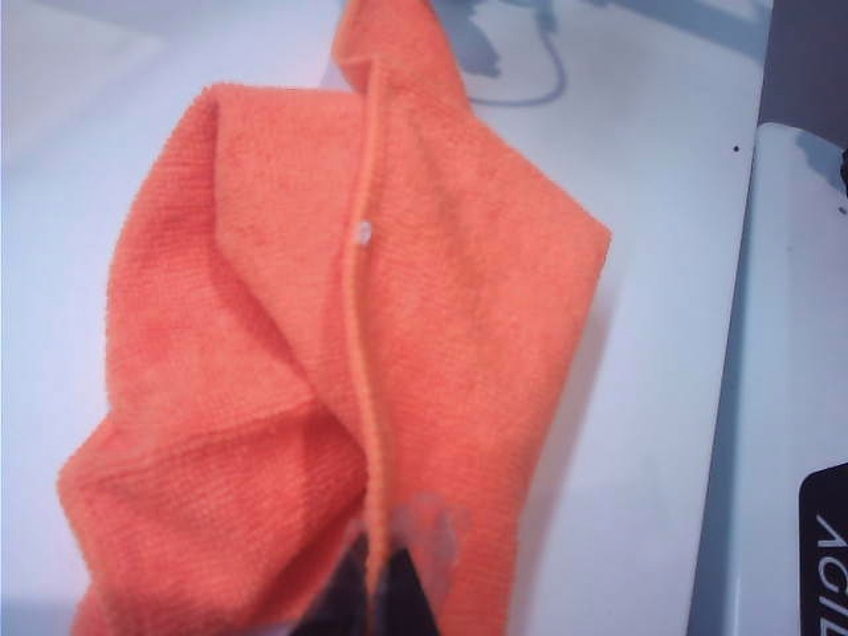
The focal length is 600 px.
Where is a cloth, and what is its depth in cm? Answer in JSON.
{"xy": [351, 284], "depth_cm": 13.7}
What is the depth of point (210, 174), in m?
0.153
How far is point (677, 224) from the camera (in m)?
0.285
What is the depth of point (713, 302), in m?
0.261
